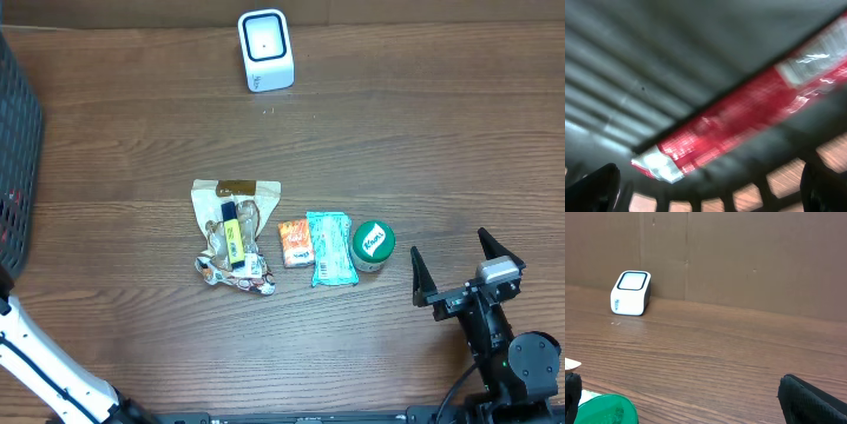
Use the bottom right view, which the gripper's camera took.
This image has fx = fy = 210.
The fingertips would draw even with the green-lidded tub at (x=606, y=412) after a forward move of 6 centimeters.
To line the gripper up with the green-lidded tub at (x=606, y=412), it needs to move 7 centimeters to the left.
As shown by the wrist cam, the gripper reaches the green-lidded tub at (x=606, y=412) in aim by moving down.
